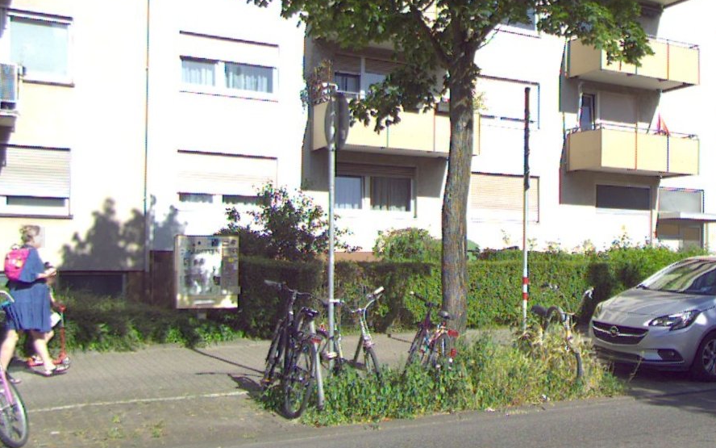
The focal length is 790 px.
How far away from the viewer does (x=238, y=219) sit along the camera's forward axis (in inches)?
630

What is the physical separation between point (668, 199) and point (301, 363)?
2176cm

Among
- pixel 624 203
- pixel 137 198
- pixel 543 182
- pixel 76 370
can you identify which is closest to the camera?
pixel 76 370

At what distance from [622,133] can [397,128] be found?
25.0 ft

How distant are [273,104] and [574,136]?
9.24 meters

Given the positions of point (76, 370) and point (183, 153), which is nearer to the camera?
point (76, 370)

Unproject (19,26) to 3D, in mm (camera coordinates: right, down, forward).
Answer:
(-7265, -4102, 17733)

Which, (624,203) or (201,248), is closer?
(201,248)

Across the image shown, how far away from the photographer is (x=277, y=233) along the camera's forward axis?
15.3 metres

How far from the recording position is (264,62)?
20374mm

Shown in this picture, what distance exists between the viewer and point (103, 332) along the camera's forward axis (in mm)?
11063

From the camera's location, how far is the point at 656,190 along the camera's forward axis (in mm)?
25918

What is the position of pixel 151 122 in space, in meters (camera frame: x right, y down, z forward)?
(-4.70, -2.25, 18.65)

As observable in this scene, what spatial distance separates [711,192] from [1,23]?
22.3 meters

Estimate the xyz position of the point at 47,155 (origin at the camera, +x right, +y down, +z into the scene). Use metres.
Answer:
(-6.74, -1.42, 17.82)

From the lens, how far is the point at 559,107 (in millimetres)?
23999

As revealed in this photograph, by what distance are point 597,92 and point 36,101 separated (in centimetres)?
1625

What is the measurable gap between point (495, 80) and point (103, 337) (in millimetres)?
15298

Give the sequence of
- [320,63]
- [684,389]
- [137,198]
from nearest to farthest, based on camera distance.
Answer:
[684,389] < [137,198] < [320,63]

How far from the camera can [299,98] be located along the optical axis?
20.3m

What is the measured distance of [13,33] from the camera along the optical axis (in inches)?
695

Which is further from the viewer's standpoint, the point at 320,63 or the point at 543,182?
the point at 543,182

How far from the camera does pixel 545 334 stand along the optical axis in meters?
9.01
